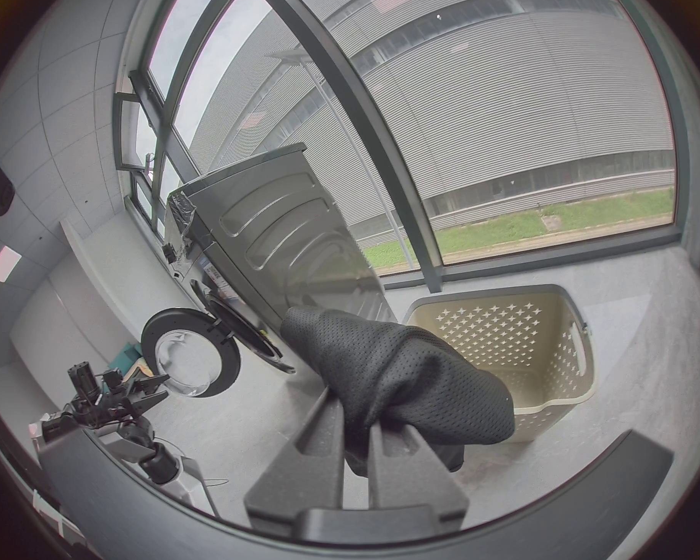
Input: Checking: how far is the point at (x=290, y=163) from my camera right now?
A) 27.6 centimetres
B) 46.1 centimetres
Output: B
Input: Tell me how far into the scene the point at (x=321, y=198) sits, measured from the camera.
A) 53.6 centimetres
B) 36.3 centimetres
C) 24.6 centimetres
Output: A
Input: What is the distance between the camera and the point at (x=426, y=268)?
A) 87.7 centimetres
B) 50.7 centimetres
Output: A
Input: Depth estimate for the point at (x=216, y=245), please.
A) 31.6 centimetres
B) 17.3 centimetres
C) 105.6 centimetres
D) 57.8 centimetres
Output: A
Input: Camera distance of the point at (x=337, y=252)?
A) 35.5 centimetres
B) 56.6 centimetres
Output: B
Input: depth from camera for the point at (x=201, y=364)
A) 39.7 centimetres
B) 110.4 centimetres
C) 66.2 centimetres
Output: C
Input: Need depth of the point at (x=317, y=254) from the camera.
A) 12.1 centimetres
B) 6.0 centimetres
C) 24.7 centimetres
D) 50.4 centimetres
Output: D
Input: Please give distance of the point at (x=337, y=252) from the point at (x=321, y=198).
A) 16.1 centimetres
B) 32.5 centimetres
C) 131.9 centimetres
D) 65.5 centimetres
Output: A
